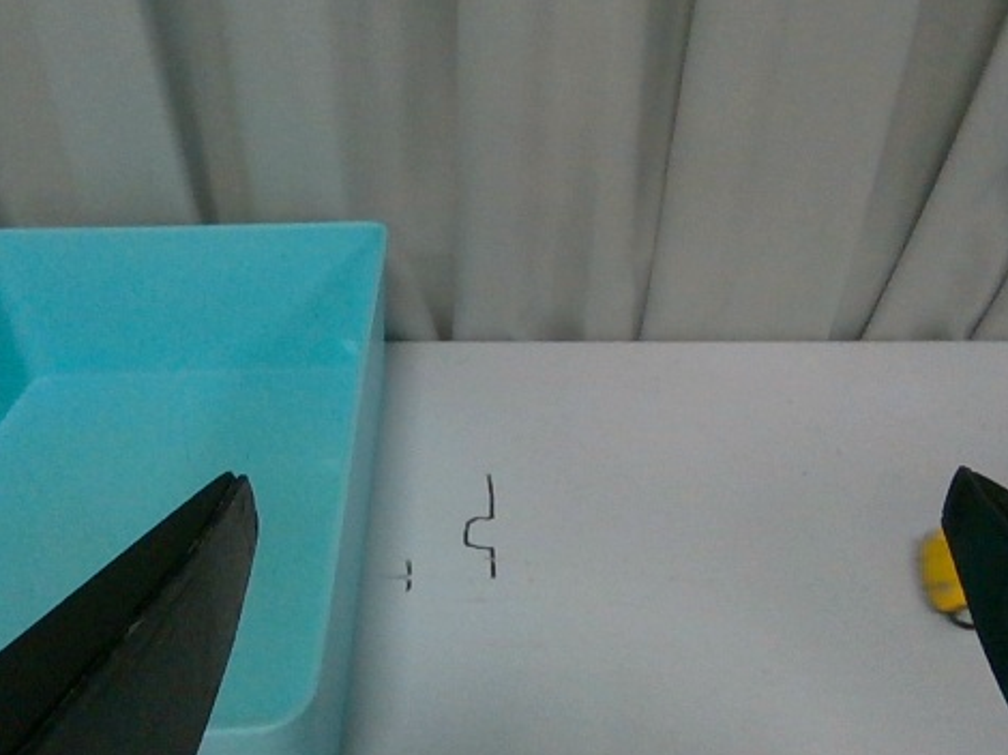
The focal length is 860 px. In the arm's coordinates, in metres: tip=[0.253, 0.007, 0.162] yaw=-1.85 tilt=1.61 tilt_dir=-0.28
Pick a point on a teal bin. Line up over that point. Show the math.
Teal bin: at (361, 417)
Spot straight below the gripper: below the image
Offset right in the image ≈ -0.072 m
Offset up in the image ≈ 0.235 m
Image right, in the arm's axes = (cos(yaw), sin(yaw)) = (cos(-1.85), sin(-1.85)) = (-0.276, -0.961)
Image up, in the arm's axes = (-sin(yaw), cos(yaw)) = (0.961, -0.276)
Move = offset right × image right + offset up × image up = -0.072 × (-0.276, -0.961) + 0.235 × (0.961, -0.276) = (0.246, 0.004) m
Goal = tip + move = (0.253, 0.007) + (0.246, 0.004) = (0.499, 0.011) m
Length of the move = √(0.246² + 0.004²) = 0.246 m
Already lined up (within 0.02 m)? 0.246 ≥ 0.02, so no
